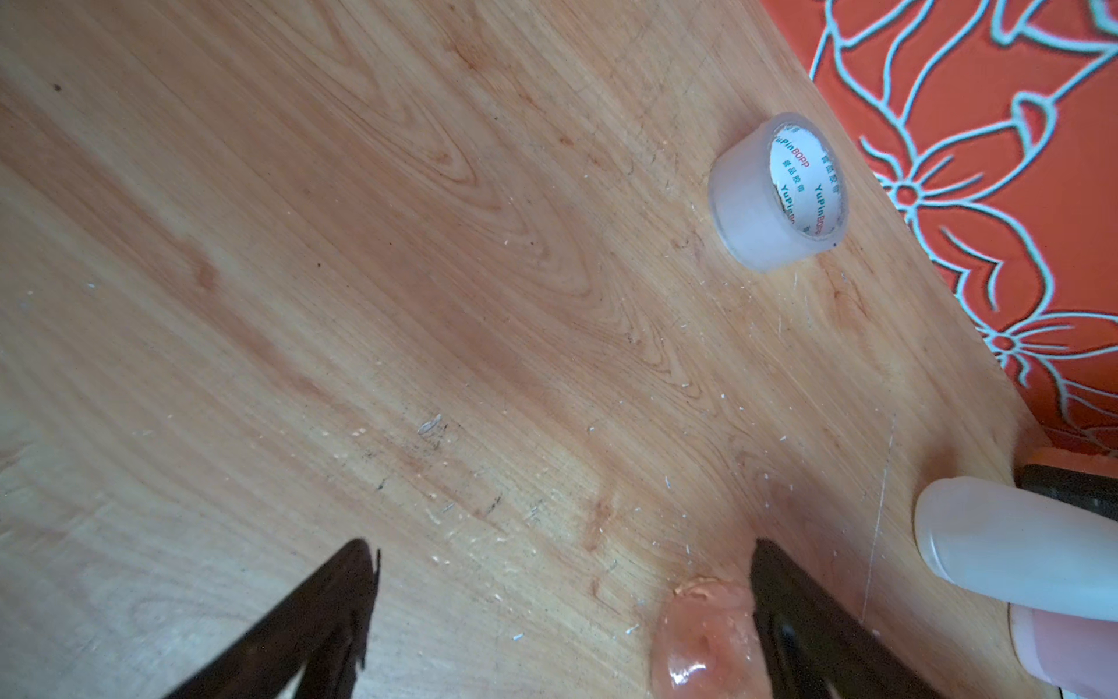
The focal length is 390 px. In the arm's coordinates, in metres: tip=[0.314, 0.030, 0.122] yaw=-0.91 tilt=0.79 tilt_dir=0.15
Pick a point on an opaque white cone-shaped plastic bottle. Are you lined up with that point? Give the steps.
Opaque white cone-shaped plastic bottle: at (1019, 547)
Going straight down, the gripper lands at: (468, 492)
Offset right in the picture ≈ 0.391 m
Offset up in the picture ≈ -0.056 m
Picture right, in the arm's axes = (cos(yaw), sin(yaw)) = (cos(-0.91), sin(-0.91)) = (0.614, -0.790)
Picture up, in the arm's axes = (-sin(yaw), cos(yaw)) = (0.790, 0.614)
Move = offset right · picture right + offset up · picture up = 0.391 · (0.614, -0.790) + (-0.056) · (0.790, 0.614) = (0.196, -0.343) m
Target = tip + move = (0.314, 0.030) + (0.196, -0.343) = (0.510, -0.313) m
Length of the move = √(0.196² + (-0.343)²) = 0.395 m
Lined up (within 0.02 m)? 0.395 ≥ 0.02, so no
